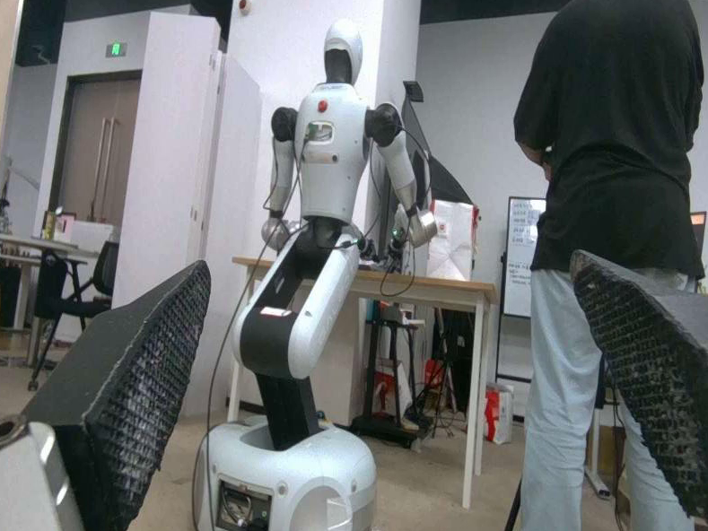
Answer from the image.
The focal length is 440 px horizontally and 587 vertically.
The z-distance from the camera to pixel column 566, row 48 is 116.3 cm.
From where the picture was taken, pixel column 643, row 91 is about 106.0 cm away.
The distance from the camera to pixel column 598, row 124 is 109.1 cm.
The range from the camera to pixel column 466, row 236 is 193.6 cm.
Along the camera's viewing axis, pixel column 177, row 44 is 225.0 cm out.
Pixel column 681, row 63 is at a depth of 106.0 cm.
